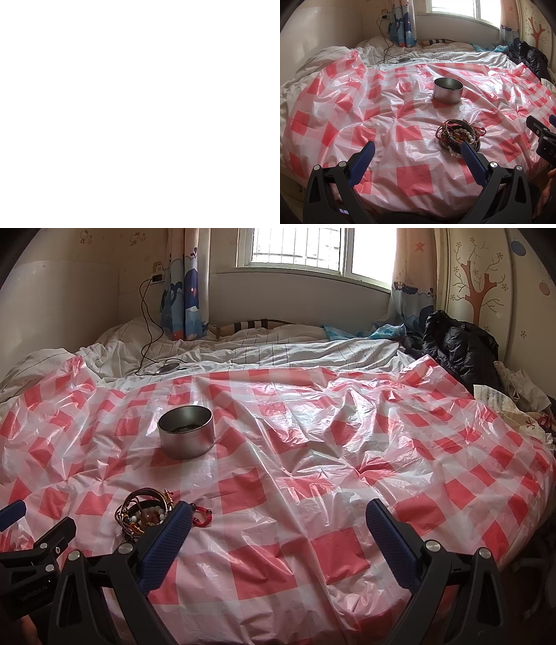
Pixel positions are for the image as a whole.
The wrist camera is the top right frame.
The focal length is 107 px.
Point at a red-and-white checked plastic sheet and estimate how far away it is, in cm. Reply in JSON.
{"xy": [400, 110], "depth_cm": 31.3}
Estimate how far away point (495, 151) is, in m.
0.168
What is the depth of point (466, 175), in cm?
14.0
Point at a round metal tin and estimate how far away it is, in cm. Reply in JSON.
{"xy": [448, 91], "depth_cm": 28.8}
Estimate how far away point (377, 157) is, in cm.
18.3
